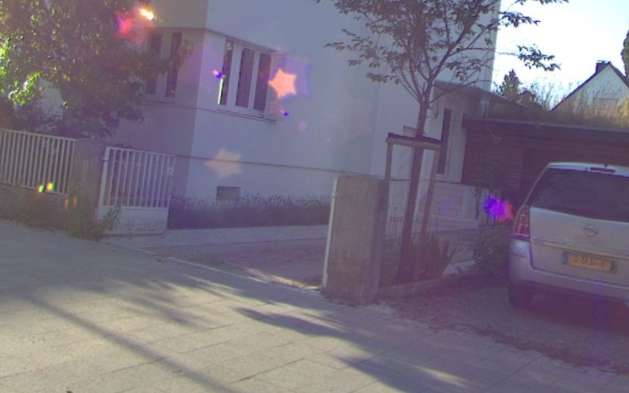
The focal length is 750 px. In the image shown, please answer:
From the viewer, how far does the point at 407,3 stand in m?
7.96

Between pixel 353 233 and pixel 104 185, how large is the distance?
3.74 meters

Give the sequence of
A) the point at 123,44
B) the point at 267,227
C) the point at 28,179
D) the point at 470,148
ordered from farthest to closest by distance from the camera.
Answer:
the point at 470,148, the point at 267,227, the point at 28,179, the point at 123,44

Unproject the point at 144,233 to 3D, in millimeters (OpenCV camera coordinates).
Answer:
(-2260, 463, 10114)

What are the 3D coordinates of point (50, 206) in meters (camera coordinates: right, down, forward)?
(-3.41, 0.11, 9.86)

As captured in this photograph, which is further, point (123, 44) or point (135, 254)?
point (123, 44)

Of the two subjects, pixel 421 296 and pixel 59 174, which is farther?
pixel 59 174

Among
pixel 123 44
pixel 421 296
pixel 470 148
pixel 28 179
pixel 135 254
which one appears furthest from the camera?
pixel 470 148

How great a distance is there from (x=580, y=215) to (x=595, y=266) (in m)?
0.49

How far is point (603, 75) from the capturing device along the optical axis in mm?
63922

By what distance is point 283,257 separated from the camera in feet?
32.1

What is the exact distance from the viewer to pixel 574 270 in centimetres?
722

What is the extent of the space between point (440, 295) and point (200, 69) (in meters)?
6.06

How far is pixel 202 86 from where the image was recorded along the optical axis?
12.4 meters

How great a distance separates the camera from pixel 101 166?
9459 millimetres

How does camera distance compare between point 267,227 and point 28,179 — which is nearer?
point 28,179

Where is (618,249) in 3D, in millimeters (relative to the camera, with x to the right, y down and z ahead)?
(2912, 490, 7033)

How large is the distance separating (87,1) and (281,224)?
5.04 metres

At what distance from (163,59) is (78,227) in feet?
14.6

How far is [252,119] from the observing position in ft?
43.8

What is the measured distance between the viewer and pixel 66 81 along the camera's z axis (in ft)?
35.3

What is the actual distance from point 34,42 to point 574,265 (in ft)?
30.2

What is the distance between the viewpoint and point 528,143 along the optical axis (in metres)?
20.3
